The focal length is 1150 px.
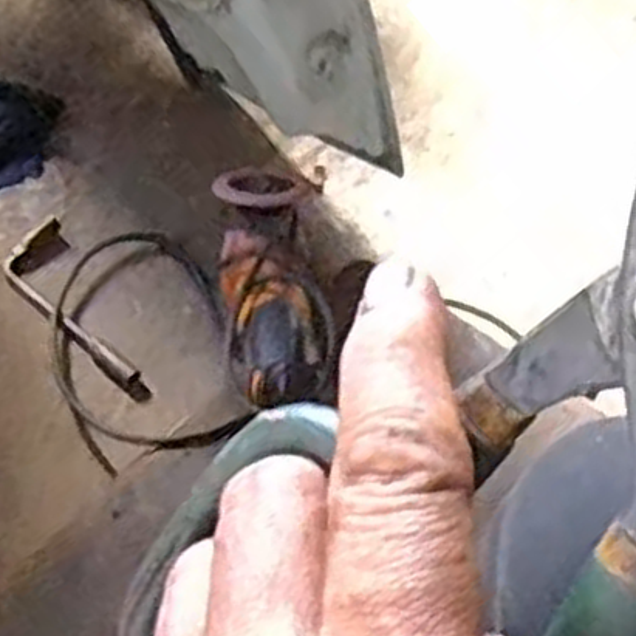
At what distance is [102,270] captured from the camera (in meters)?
0.98

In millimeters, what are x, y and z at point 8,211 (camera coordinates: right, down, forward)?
(-279, -96, 1028)

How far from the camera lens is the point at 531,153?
1176 millimetres

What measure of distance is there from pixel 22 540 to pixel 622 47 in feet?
2.81

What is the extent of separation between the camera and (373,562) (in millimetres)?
170

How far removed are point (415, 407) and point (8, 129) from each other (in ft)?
3.17

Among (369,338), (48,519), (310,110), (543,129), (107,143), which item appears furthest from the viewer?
(543,129)

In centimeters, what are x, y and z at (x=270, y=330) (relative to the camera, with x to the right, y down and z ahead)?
(-3.5, 0.9, 82.9)

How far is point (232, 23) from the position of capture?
89.7 cm

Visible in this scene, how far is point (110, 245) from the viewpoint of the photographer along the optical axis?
101.8 centimetres

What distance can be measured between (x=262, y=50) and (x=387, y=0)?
370mm

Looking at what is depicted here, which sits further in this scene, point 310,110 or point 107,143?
point 107,143

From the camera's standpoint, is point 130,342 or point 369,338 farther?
point 130,342

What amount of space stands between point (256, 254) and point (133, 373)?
14.6 centimetres

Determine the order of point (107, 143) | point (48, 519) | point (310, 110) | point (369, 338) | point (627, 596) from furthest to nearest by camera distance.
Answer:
point (107, 143)
point (310, 110)
point (48, 519)
point (369, 338)
point (627, 596)

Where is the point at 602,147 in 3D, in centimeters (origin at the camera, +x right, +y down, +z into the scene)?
(28.9, -17.3, 118.2)

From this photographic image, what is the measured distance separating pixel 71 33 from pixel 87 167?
0.19 m

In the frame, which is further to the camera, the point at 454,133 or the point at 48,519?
the point at 454,133

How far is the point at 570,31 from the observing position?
129.6 cm

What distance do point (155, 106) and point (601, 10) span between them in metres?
0.54

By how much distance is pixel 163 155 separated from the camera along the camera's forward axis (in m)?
1.09

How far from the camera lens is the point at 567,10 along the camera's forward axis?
1323mm

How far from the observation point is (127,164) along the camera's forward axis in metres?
1.08
